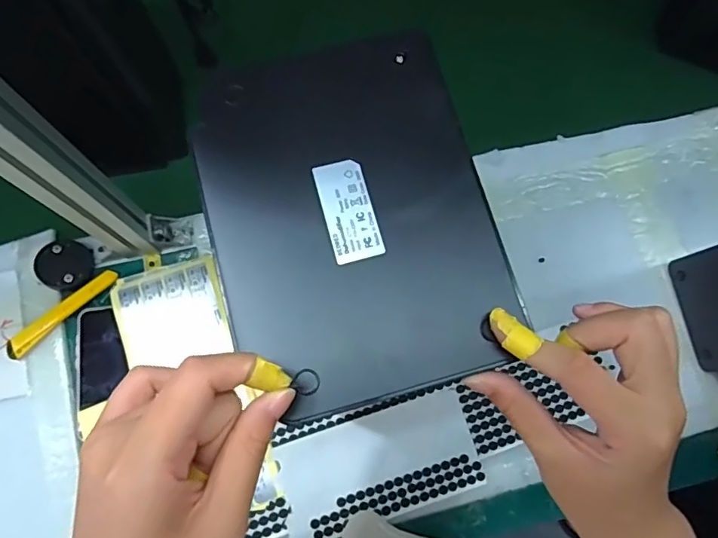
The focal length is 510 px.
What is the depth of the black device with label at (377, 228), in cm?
26.3
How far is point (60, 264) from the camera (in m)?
0.59
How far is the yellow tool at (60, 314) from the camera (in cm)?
58.7
